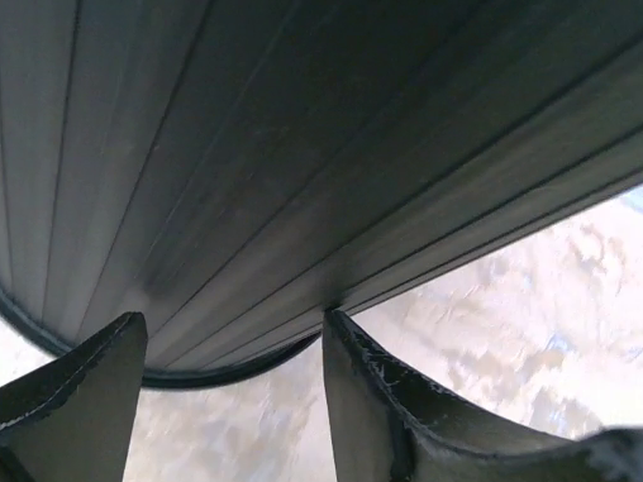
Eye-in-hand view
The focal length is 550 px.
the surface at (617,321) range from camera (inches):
16.7
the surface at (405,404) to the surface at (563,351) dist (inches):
13.6
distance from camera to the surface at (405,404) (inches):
3.4
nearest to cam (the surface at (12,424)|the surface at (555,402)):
surface at (12,424)
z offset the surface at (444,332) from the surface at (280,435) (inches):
2.5
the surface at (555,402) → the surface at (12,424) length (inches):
14.7
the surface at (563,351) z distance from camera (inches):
15.5
